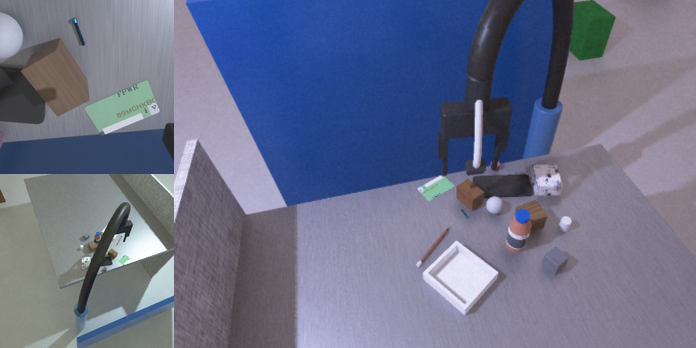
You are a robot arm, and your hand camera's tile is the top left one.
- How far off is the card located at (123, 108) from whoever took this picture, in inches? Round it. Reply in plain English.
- The range from the camera to the card located at (123, 108) is 10 in.
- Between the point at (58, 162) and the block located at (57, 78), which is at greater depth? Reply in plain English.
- Of the point at (58, 162) and the block located at (57, 78), the more distant from the viewpoint is the point at (58, 162).
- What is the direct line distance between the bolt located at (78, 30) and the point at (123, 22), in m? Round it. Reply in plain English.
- The distance of the bolt located at (78, 30) from the point at (123, 22) is about 0.05 m.
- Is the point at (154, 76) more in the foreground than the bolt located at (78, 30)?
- no
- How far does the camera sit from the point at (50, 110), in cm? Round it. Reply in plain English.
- Along the camera's viewing axis, the point at (50, 110) is 25 cm out.
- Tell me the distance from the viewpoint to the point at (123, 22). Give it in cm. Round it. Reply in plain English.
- From where the picture was taken, the point at (123, 22) is about 20 cm away.
